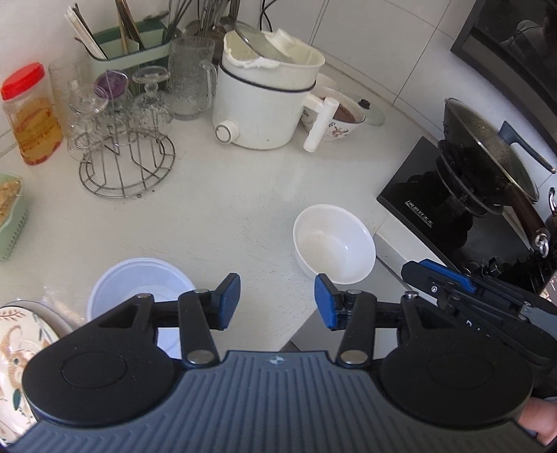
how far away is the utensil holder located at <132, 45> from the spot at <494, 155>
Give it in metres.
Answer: about 0.823 metres
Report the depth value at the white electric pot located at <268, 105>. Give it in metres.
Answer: about 0.379 metres
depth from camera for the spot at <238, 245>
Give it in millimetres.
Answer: about 342 millimetres
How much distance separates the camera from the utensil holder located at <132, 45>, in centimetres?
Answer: about 33.9 centimetres
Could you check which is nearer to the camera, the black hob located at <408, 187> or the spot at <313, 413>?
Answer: the spot at <313, 413>
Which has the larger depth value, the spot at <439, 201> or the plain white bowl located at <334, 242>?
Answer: the spot at <439, 201>
